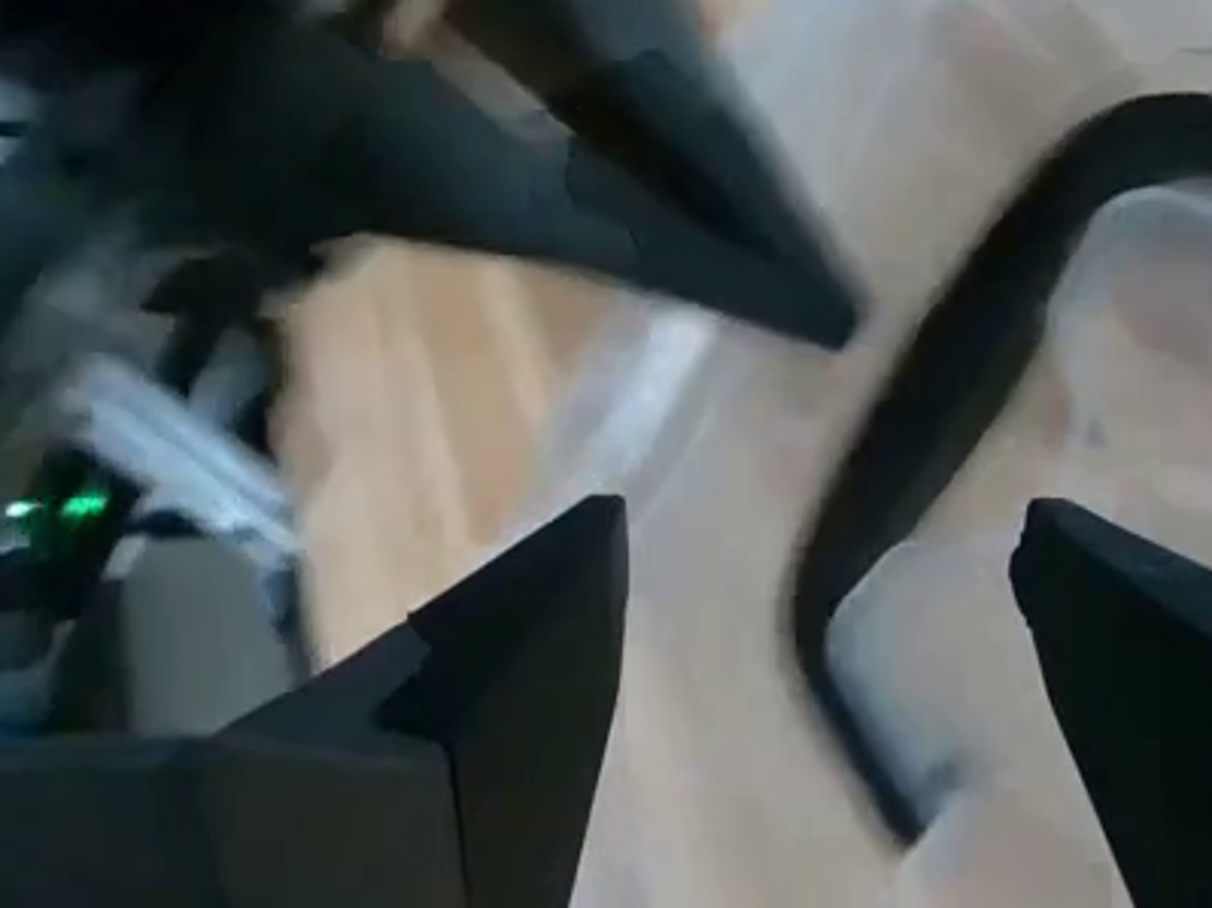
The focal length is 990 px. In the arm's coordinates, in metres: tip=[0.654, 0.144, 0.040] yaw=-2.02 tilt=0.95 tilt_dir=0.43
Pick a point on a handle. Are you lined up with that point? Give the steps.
Handle: pixel (1028, 335)
Going straight down, the gripper lands at: (1008, 537)
Error right in the picture ≈ 0.006 m
Error up in the picture ≈ 0.027 m
Picture right, in the arm's axes = (cos(yaw), sin(yaw)) = (cos(-2.02), sin(-2.02)) = (-0.434, -0.901)
Picture up, in the arm's axes = (-sin(yaw), cos(yaw)) = (0.901, -0.434)
Move = error right × picture right + error up × picture up = 0.006 × (-0.434, -0.901) + 0.027 × (0.901, -0.434) = (0.022, -0.017) m
Target = tip + move = (0.654, 0.144) + (0.022, -0.017) = (0.676, 0.127) m
Distance to move = √(0.022² + (-0.017)²) = 0.028 m
Lined up (within 0.02 m)? 0.028 ≥ 0.02, so no
